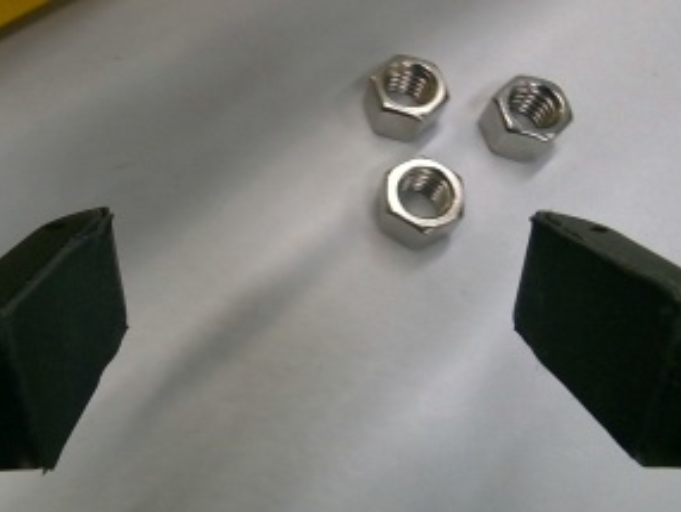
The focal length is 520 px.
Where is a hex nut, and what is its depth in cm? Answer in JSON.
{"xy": [422, 177], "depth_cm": 14.1}
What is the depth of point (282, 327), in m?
0.134
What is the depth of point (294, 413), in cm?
12.7
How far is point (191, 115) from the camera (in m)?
0.152
